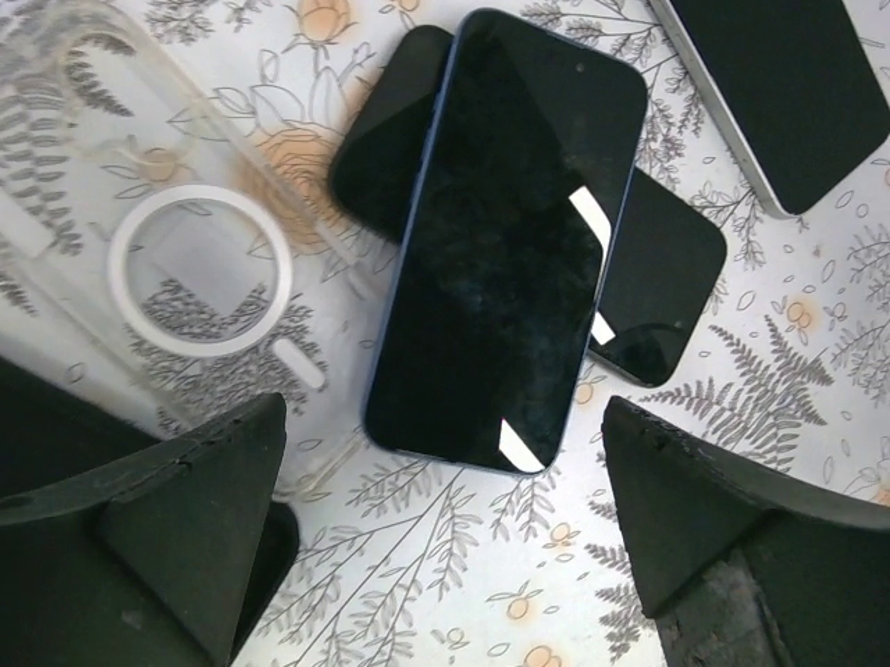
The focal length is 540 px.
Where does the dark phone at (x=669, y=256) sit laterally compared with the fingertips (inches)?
right by 3.4 in
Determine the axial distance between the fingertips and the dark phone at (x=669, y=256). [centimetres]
7.6 cm
